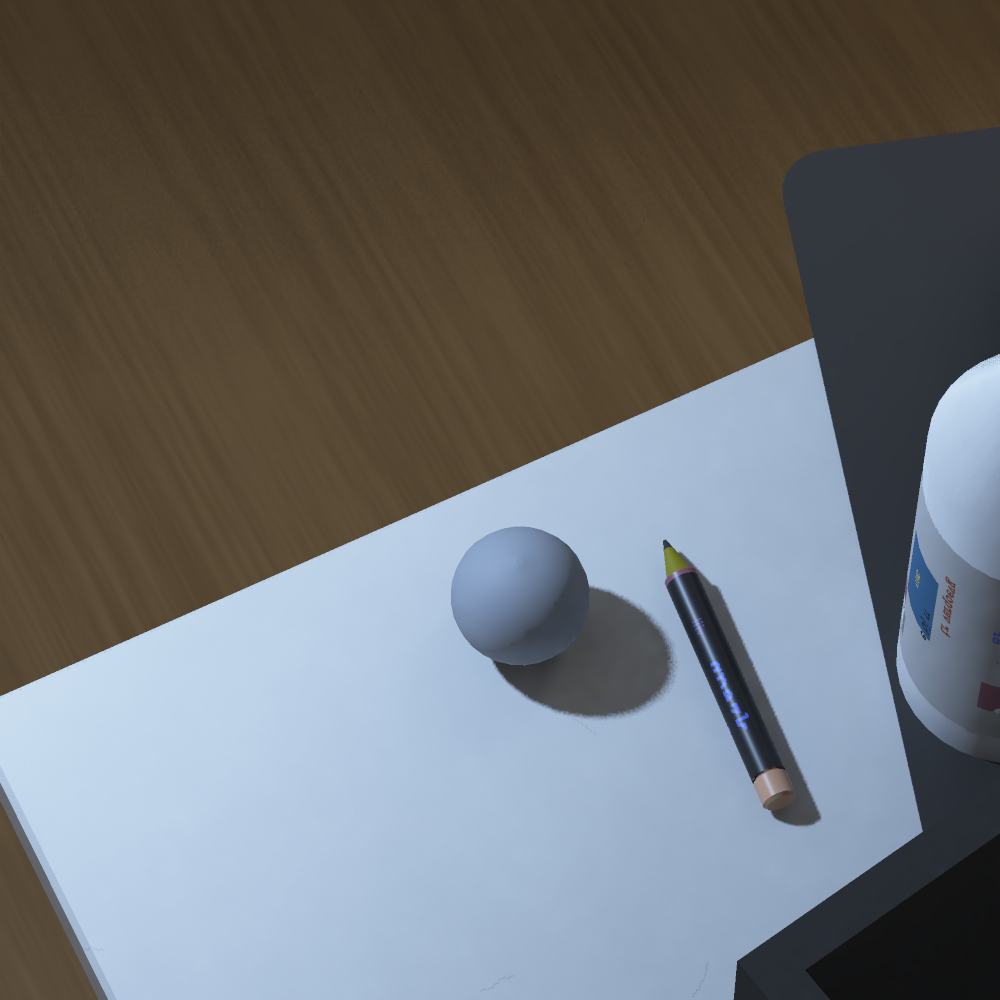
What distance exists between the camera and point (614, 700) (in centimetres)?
124.6

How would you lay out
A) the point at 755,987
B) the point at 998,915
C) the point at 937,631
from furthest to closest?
the point at 937,631, the point at 998,915, the point at 755,987

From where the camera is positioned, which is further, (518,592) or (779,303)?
(779,303)

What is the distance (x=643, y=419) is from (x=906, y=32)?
1027 mm

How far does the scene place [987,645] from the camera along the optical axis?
1.177 metres

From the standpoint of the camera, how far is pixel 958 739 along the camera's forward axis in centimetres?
123.0

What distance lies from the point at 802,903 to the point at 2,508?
993mm

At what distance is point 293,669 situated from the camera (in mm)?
1252

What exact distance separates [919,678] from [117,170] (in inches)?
42.96

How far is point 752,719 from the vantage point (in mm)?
1231

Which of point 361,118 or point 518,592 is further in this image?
point 361,118

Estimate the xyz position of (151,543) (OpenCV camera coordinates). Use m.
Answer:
(-0.172, 0.021, 2.132)

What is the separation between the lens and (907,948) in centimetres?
100.1

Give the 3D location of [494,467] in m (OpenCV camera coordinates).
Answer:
(-0.003, -0.016, 2.151)

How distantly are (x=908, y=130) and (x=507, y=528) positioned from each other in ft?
3.454

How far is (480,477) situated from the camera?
214.9cm

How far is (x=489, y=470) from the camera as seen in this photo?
2.151 metres
